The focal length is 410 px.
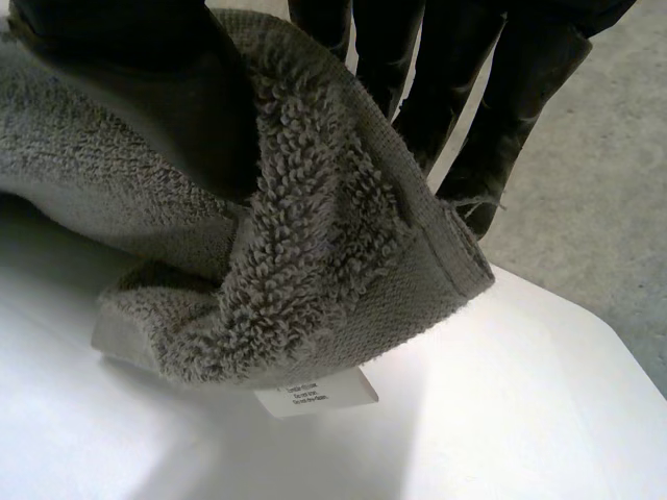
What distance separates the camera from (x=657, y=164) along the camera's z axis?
0.557 m

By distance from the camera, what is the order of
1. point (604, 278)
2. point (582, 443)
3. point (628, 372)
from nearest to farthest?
point (582, 443), point (628, 372), point (604, 278)

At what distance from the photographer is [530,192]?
2.015ft

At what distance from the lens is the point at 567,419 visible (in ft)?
1.015

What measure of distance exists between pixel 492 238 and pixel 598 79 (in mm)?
258

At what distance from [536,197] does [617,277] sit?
0.556 feet

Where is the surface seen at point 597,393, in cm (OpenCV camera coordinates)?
(24.5, 13.4, 37.2)

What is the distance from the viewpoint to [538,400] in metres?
0.316

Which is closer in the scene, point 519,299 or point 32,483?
point 32,483

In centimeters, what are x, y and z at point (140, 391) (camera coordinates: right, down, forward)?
(-8.5, 6.5, 18.2)

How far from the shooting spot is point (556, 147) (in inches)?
23.18

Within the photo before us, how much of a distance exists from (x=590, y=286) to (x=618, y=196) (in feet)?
0.461

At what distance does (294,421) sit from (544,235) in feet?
1.815

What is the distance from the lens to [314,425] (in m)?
0.208

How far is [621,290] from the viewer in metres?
0.610

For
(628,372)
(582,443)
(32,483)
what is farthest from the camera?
(628,372)

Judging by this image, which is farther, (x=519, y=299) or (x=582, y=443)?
(x=519, y=299)

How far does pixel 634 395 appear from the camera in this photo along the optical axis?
0.408m

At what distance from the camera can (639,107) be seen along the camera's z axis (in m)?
0.547

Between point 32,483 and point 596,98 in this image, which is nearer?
point 32,483

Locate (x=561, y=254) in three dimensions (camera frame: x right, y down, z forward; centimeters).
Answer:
(35.3, 1.2, 62.3)

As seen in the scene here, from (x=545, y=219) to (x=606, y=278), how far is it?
12.7 cm
